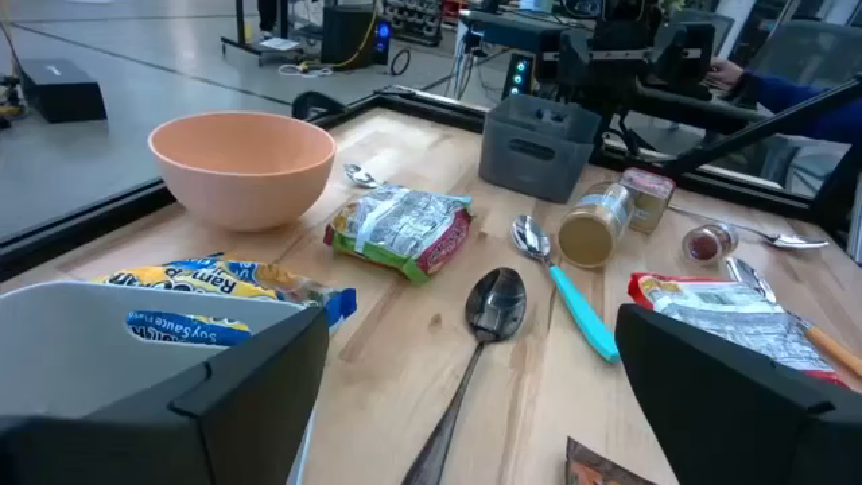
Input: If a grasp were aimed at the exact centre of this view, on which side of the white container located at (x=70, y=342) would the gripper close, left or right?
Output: right
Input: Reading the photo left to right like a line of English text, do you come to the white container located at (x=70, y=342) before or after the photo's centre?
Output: before
